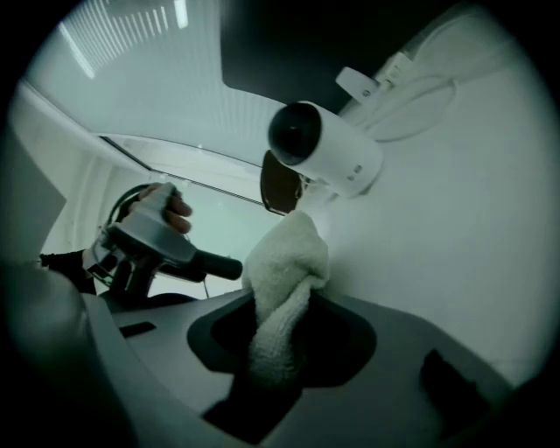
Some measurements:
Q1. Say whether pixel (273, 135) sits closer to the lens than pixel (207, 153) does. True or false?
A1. True.

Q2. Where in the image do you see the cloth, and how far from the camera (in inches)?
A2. (284, 263), 3.6 in

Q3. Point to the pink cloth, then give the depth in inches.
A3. No pink cloth in this image.

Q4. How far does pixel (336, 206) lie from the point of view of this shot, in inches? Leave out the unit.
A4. 6.4

